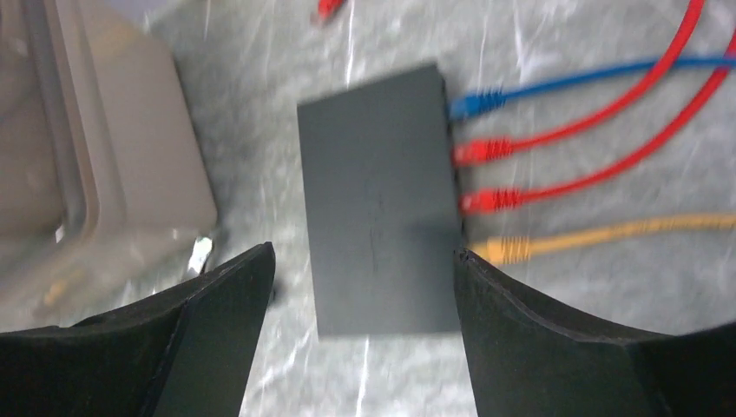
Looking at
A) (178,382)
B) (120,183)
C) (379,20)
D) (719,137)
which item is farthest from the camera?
(379,20)

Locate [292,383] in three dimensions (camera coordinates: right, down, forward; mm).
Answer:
(-60, 129, 274)

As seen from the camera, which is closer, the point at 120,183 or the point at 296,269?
the point at 120,183

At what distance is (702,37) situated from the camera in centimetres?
19.2

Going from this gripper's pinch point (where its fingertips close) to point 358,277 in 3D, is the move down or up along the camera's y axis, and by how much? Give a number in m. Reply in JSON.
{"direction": "down", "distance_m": 0.025}

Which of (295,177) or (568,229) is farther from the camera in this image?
(295,177)

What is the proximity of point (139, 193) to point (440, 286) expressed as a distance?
0.641ft

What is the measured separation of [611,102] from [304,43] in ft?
0.71

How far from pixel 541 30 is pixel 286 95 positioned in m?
0.18

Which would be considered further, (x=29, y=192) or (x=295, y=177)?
(x=295, y=177)

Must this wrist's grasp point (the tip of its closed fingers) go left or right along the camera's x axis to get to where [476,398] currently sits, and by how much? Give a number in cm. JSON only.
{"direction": "right", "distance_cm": 3.6}

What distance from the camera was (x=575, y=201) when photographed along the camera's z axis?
21.0 centimetres

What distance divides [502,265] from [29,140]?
0.887 ft

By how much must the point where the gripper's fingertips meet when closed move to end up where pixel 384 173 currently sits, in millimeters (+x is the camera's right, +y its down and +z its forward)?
(12, -39, 80)

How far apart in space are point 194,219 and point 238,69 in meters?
0.13

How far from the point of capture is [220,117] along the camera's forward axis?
0.32 meters

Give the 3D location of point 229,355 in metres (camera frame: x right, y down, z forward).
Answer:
(-0.041, 0.042, 0.106)

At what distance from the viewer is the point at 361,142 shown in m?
0.24

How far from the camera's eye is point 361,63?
271mm

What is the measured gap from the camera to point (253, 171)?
30.4 cm

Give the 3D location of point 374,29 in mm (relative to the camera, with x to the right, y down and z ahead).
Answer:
(0, -127, 269)

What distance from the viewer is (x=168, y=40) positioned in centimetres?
35.7

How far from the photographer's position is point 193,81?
0.34m

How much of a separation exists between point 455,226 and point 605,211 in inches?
3.22

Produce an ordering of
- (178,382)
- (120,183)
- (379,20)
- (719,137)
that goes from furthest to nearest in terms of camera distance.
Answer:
(379,20), (120,183), (719,137), (178,382)

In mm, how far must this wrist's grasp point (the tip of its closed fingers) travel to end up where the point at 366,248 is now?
82

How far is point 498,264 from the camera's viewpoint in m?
0.22
